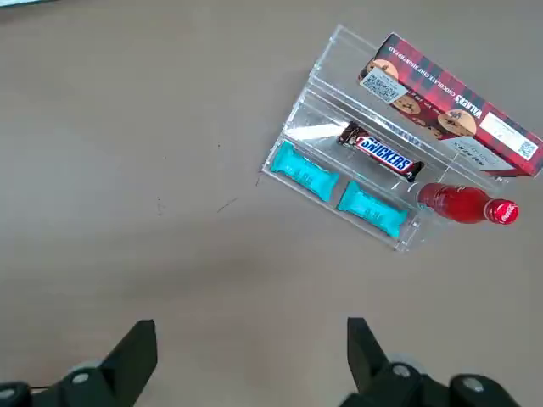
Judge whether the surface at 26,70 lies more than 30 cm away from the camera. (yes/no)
yes

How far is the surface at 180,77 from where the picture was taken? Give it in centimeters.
60.9 cm

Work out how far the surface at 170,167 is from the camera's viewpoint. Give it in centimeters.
62.6 cm

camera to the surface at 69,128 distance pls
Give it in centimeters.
62.0 cm

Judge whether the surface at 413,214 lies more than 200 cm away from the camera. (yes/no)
no

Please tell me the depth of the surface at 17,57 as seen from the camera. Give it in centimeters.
60.8 cm

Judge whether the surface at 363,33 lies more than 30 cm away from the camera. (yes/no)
yes

